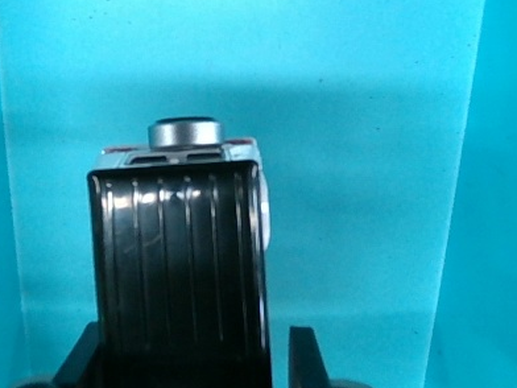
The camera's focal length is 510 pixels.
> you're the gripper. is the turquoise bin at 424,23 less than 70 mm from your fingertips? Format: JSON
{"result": false}
